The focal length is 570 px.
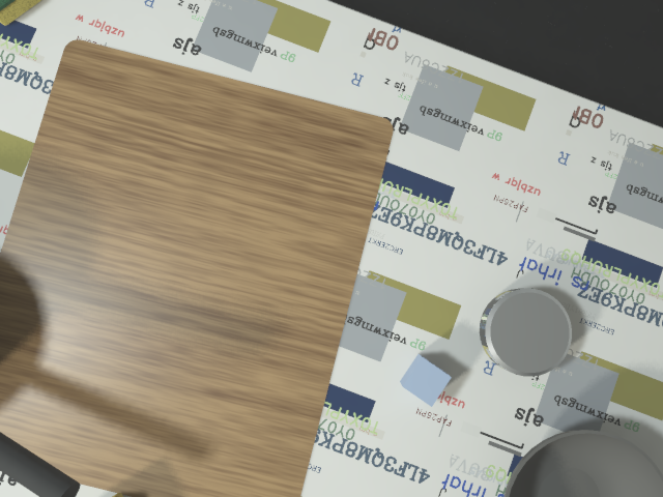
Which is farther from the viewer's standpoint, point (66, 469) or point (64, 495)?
point (66, 469)

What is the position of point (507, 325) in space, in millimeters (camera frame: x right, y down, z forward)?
(169, 74, 538)

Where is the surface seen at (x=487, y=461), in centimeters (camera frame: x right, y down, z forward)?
(15.7, 21.4, 56.2)

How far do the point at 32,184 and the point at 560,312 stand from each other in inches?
21.39

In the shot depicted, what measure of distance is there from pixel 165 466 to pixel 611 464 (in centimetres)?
44.0

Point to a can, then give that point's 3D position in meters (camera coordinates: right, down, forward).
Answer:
[525,331], at (0.187, 0.080, 0.537)

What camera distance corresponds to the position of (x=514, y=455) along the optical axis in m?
0.561

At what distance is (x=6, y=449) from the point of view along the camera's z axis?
472 millimetres

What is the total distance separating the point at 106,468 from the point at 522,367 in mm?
418

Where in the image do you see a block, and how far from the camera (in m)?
(425, 380), 0.538 m

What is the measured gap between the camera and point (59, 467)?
57.9 cm

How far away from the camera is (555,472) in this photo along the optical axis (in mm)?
554

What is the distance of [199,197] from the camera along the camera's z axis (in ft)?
1.954

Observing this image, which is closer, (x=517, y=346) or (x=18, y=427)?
(x=517, y=346)

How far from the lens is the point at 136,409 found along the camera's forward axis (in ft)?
1.905

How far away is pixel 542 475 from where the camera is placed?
1.817 feet

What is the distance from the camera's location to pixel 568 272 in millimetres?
574

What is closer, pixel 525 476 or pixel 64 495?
pixel 64 495

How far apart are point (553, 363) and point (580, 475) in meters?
0.123
